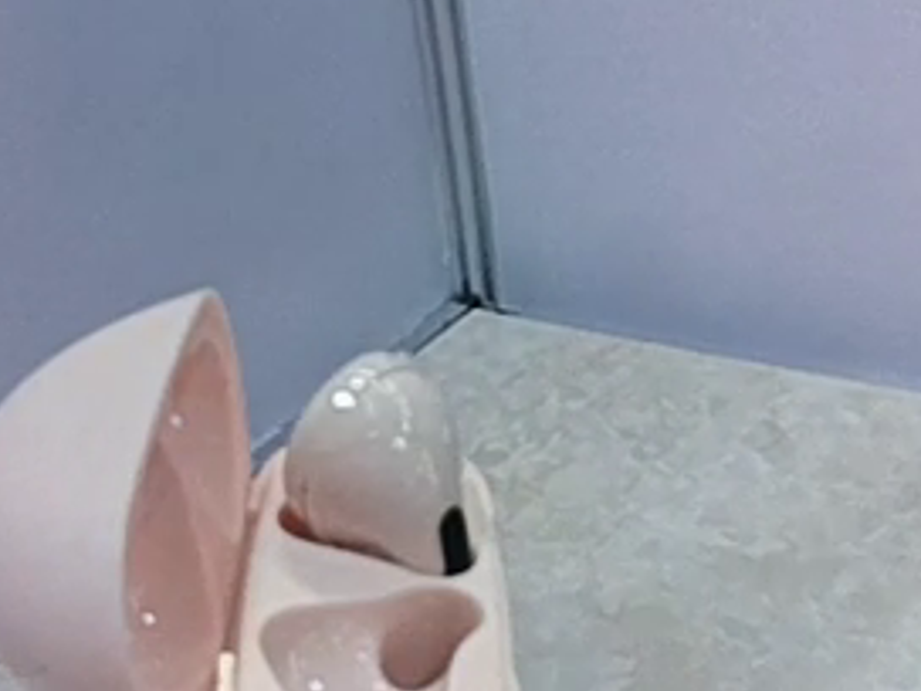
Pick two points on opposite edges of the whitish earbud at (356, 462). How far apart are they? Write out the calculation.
Real size ≈ 1.4 cm
Opposite edges: (286, 462), (462, 462)
Apparent size = 462 - 286 = 176 px
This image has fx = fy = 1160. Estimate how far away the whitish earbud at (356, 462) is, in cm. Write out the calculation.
Depth = focal length × real size / apparent size = 1160 × 1.4 / 176 = 9.2 cm
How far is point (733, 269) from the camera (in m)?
0.872
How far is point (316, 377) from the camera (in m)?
0.898
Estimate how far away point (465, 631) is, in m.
0.081
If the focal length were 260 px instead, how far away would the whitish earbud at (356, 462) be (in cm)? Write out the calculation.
Depth = focal length × real size / apparent size = 260 × 1.4 / 176 = 2.1 cm
